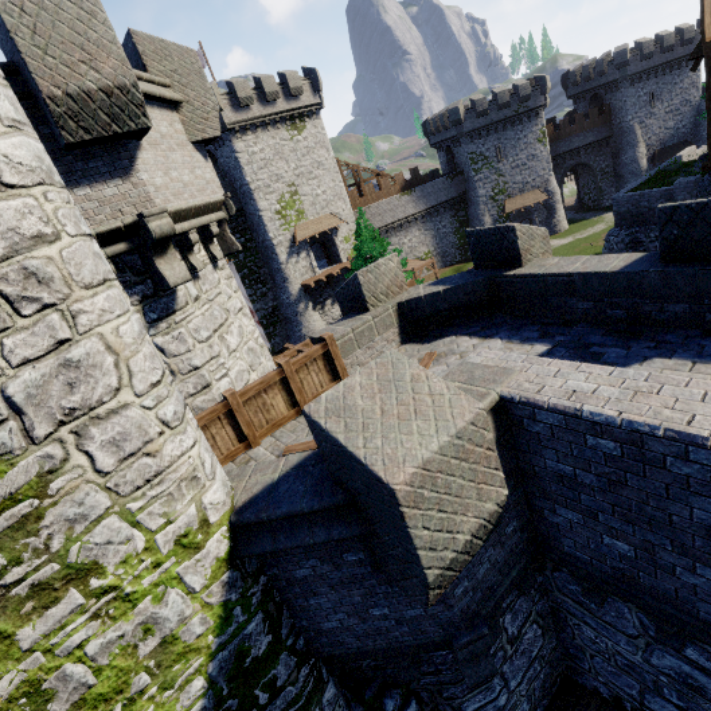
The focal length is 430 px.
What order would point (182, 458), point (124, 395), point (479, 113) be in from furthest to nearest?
point (479, 113)
point (182, 458)
point (124, 395)

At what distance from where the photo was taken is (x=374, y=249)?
80.0 feet

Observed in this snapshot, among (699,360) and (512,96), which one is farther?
(512,96)

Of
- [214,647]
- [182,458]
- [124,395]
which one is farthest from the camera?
[214,647]

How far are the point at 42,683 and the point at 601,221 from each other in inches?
2312

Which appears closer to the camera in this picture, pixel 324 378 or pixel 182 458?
pixel 182 458

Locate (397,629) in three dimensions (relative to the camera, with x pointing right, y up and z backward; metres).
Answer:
(0.54, -3.46, -5.56)

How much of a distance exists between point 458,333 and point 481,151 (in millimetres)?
45228

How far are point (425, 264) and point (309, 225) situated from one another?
12.7 meters

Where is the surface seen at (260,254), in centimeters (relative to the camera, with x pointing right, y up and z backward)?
(-906, 974, -4136)

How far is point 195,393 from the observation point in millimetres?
9136

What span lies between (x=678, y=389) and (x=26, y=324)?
19.8 feet

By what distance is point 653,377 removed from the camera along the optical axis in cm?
459

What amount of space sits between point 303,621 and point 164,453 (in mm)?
3022

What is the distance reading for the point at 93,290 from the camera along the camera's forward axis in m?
3.92

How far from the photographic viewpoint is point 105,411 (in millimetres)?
3984

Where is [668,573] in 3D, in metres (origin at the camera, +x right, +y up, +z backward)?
(3.45, -2.39, -4.67)

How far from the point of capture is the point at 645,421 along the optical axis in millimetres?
4058

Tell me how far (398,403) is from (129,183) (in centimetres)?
643

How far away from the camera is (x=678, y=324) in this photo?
7.03m

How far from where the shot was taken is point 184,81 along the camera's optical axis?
30.9 feet

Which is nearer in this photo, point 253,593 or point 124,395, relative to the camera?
point 124,395

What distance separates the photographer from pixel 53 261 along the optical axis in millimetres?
3668
